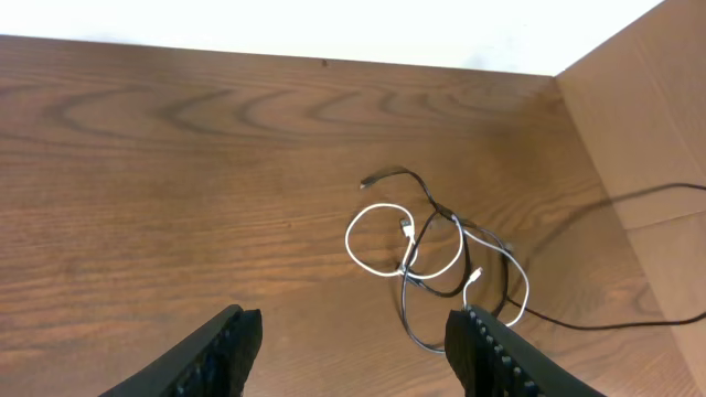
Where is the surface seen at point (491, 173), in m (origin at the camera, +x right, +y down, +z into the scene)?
(0.257, -0.048, 0.676)

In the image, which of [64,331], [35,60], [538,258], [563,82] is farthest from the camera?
[563,82]

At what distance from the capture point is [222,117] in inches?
18.88

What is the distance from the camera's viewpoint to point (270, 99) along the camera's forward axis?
0.522 m

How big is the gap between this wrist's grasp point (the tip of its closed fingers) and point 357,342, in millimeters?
390

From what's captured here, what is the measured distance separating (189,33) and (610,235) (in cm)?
89.1

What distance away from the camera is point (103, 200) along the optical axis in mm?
387

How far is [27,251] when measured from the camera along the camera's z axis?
0.345m

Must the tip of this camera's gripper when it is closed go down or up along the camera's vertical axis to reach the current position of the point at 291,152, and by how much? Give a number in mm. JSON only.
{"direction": "up", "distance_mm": 99}

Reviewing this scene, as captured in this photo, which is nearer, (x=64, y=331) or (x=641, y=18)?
(x=64, y=331)

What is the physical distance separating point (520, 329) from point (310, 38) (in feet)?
1.860

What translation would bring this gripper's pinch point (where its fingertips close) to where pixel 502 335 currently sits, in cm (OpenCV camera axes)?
(3.2, -0.5, -2.0)

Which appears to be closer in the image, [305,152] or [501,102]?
[305,152]

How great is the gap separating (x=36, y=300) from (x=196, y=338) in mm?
382

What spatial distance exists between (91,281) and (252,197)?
0.189 m

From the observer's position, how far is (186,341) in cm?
7.2

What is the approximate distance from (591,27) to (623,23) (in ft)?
0.305

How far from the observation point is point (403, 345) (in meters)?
0.481

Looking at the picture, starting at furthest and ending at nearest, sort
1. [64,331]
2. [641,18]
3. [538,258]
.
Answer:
[641,18] > [538,258] > [64,331]

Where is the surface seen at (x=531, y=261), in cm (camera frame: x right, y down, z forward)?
(31.6, 11.3, 64.2)

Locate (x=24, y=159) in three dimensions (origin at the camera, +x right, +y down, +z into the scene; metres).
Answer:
(-0.344, -0.041, 0.369)

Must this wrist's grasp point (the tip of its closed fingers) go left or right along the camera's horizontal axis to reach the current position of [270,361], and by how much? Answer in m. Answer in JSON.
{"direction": "left", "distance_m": 0.095}

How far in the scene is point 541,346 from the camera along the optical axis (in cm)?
58.6

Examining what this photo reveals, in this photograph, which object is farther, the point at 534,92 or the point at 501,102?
the point at 534,92

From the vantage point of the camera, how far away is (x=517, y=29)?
670 millimetres

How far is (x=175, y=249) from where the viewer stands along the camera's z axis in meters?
0.402

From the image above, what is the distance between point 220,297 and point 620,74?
3.025ft
